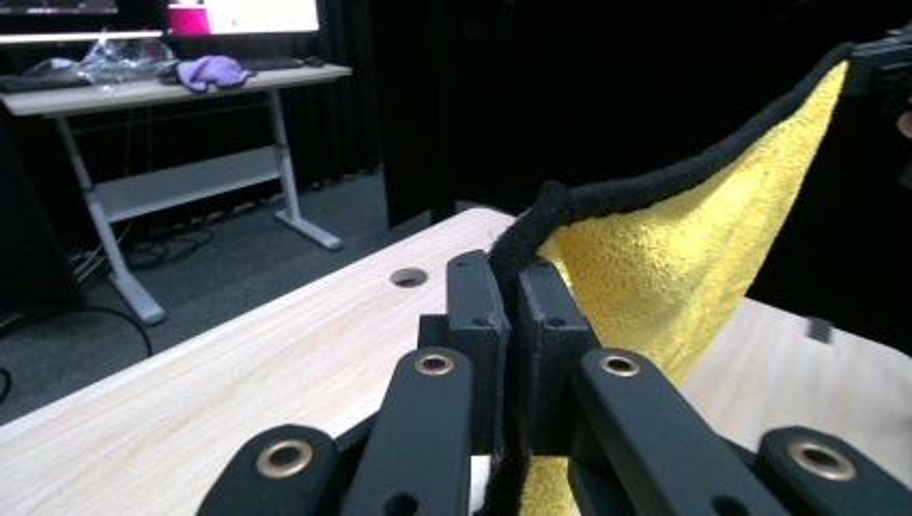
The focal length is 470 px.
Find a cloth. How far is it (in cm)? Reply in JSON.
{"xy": [216, 69], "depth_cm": 166.7}
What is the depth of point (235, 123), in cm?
235.9
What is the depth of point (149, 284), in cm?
186.5
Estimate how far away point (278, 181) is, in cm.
271.8
